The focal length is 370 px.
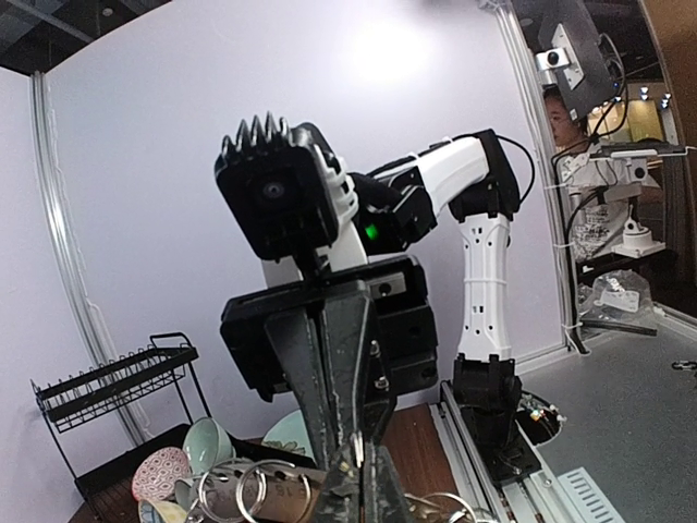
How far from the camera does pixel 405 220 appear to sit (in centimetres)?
27.0

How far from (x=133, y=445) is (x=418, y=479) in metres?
0.689

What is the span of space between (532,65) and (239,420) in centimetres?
93.7

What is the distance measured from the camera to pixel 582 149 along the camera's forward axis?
541mm

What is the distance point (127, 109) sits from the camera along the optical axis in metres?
0.614

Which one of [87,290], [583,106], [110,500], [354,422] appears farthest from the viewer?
[87,290]

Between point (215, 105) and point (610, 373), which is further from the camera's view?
point (215, 105)

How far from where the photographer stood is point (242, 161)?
0.109m

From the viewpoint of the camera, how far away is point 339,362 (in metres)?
0.132

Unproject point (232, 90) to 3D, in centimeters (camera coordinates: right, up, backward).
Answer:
(-24.0, 34.4, -60.9)

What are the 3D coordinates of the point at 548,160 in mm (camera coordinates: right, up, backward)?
(349, 206, -595)

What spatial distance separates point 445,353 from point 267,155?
2.098ft

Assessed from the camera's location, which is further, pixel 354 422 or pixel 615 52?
pixel 615 52

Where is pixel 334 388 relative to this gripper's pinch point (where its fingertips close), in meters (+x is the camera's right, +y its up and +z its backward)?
(-0.010, 0.011, -0.031)

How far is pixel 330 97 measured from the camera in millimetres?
609

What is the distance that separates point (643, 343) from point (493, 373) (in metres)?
0.416

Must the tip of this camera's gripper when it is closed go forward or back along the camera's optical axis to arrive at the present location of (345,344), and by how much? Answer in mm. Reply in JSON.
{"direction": "forward", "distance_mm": 43}

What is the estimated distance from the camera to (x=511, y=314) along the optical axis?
2.199 ft

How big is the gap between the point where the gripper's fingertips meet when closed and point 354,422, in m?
0.022

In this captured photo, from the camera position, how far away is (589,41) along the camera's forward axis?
0.415 m

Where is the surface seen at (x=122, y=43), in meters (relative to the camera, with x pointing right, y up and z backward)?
(-0.524, 0.507, -0.584)

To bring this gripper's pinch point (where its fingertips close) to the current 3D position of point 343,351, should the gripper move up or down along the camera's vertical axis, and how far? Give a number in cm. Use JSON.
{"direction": "up", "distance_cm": 2.3}

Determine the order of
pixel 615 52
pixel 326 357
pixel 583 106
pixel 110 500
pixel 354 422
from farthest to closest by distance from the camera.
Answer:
pixel 583 106
pixel 110 500
pixel 615 52
pixel 326 357
pixel 354 422

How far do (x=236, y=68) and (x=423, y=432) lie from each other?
29.15 inches

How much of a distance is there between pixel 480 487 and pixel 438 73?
0.673 metres

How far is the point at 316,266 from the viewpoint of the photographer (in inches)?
6.60

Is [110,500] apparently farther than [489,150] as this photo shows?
Yes
